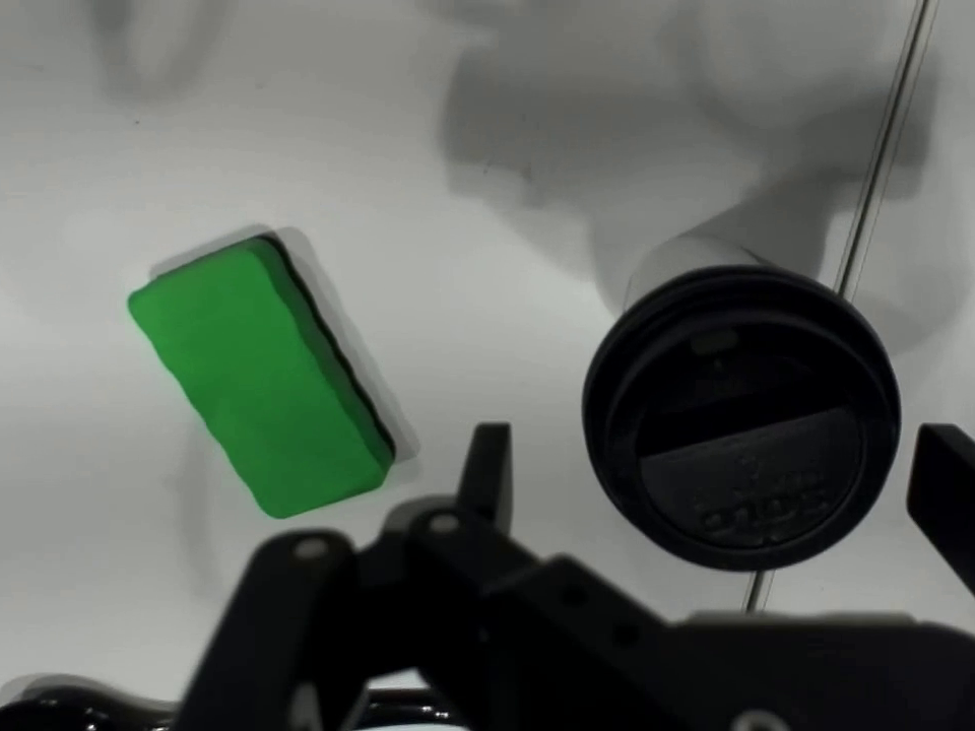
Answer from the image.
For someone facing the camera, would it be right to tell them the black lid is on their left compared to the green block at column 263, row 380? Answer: yes
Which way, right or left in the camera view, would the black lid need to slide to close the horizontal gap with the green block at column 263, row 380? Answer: left
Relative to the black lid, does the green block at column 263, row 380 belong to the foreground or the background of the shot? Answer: the background
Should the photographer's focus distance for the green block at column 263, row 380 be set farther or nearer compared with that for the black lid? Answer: farther
